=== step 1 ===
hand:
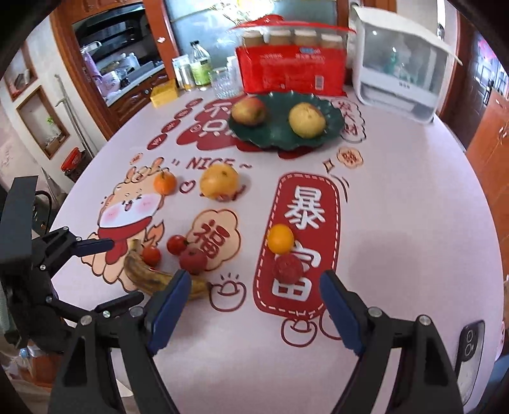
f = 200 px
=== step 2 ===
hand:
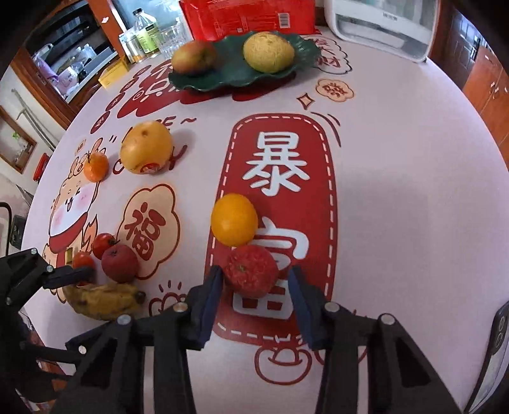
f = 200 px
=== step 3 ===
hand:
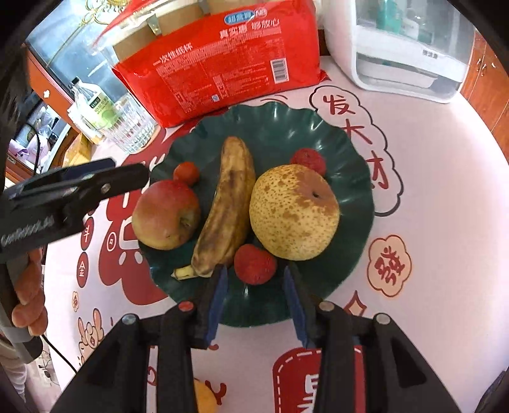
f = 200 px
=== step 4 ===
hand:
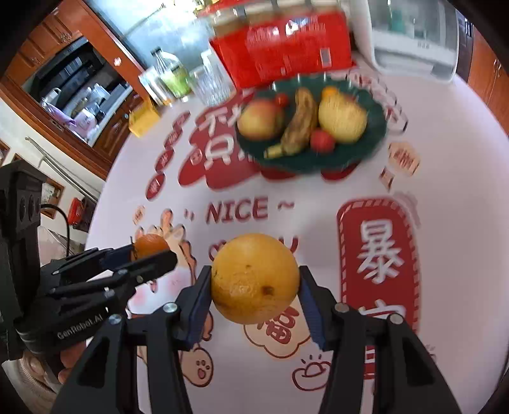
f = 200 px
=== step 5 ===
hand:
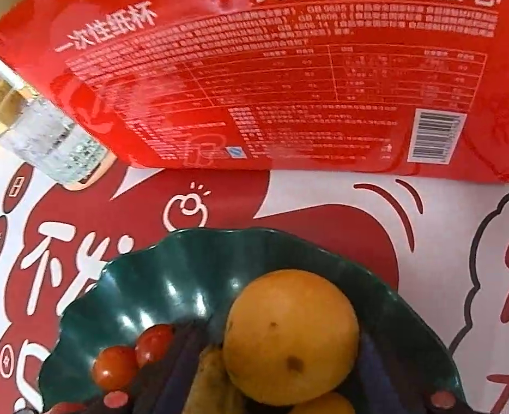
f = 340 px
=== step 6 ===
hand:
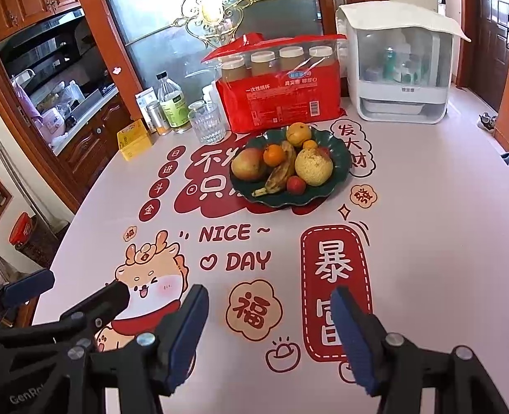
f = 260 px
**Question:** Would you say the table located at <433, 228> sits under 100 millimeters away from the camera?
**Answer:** No.

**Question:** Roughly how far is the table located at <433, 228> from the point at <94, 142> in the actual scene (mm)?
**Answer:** 1847 millimeters or so.

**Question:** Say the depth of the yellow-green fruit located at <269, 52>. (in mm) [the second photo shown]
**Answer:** I'd say 170 millimeters.

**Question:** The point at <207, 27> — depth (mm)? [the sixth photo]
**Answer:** Looks like 585 millimeters.

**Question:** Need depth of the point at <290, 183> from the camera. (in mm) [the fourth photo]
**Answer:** Maybe 249 millimeters.

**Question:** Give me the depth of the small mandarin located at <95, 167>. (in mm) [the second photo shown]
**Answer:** I'd estimate 174 millimeters.

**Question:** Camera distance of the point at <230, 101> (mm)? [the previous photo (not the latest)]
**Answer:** Somewhere near 140 millimeters.

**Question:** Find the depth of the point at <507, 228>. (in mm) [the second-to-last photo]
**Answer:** That's 142 millimeters.

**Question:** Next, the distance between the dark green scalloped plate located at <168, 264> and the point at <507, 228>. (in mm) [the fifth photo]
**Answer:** Roughly 184 millimeters.

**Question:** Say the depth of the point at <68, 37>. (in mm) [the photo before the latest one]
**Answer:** I'd say 109 millimeters.

